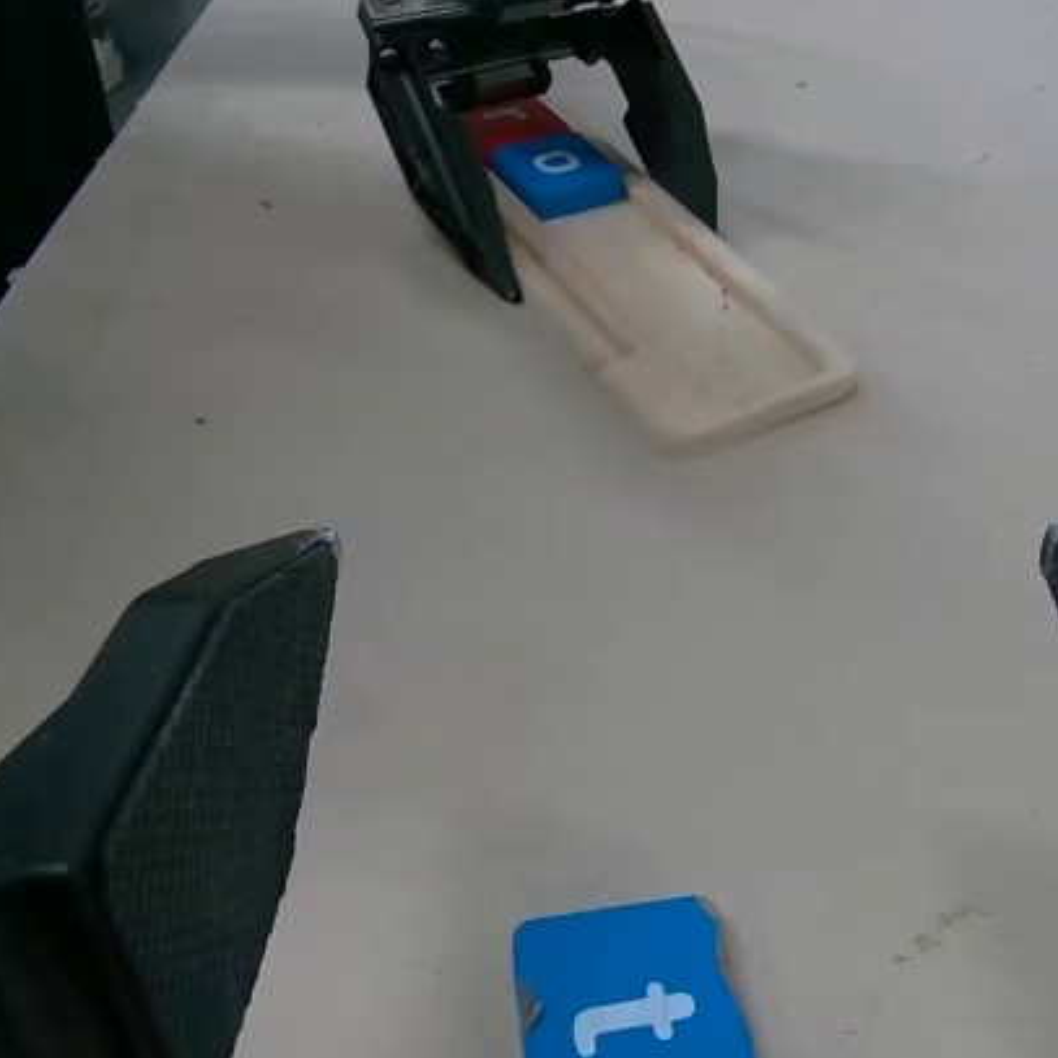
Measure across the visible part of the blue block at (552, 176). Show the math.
Actual span ≈ 3.3 cm
Opposite edges: (510, 186), (611, 163)
Apparent span = √((611 - 510)² + (186 - 163)²) = 104 px
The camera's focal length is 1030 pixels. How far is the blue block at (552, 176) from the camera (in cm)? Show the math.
Depth = focal length · actual span / apparent span = 1030 · 3.3 / 104 = 32.7 cm
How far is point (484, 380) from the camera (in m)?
0.25
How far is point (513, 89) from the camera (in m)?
0.31
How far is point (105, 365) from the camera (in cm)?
24.4
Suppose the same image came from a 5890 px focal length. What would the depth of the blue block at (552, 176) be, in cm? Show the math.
Depth = focal length · actual span / apparent span = 5890 · 3.3 / 104 = 186.9 cm
